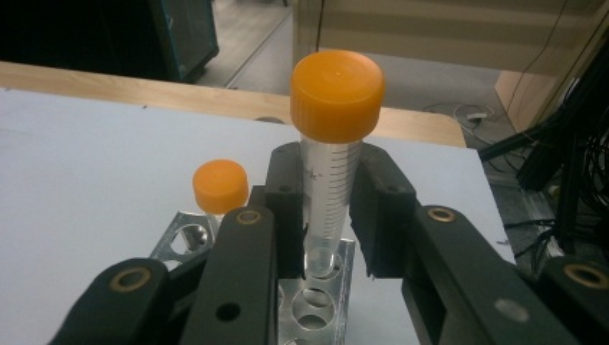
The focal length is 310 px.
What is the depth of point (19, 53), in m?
1.259
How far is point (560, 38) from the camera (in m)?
1.176
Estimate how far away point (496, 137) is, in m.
1.536
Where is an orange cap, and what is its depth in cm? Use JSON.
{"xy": [336, 76], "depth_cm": 5.9}
